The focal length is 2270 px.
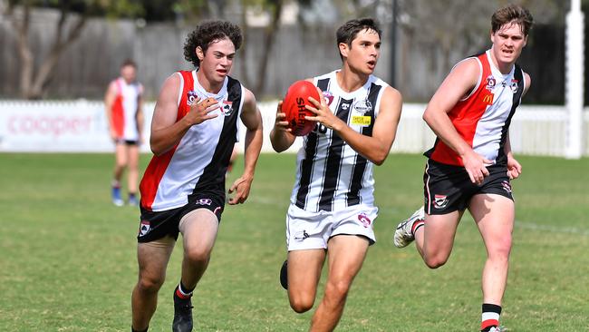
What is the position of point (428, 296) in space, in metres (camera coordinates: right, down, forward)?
(1.12, 1.09, 19.11)

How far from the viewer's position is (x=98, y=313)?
17.5 metres

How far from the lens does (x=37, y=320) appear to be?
16.8 meters

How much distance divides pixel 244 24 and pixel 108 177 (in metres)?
33.3

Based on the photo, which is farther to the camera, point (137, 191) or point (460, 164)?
point (137, 191)

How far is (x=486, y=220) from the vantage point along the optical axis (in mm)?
15500

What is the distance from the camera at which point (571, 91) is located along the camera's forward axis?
55344mm

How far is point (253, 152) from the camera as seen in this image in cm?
1570

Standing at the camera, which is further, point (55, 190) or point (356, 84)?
point (55, 190)

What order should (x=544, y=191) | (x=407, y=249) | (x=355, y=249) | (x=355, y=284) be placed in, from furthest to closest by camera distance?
1. (x=544, y=191)
2. (x=407, y=249)
3. (x=355, y=284)
4. (x=355, y=249)

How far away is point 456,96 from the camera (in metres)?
15.4

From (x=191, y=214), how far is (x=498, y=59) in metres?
2.41

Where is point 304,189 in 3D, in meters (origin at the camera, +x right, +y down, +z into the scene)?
(0.07, 0.15, 14.68)

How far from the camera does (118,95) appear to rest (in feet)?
117

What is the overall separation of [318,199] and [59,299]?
4757mm

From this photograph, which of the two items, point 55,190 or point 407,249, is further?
point 55,190

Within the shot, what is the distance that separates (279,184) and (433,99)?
27.6 metres

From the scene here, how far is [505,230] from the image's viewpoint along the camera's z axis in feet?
50.2

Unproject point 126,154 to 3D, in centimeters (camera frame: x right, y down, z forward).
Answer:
(-259, -17, 3506)

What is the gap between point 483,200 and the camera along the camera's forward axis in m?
15.7

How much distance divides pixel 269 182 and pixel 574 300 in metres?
25.5

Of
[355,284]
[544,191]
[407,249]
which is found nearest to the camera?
[355,284]

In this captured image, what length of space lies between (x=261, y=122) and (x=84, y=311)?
8.74 ft
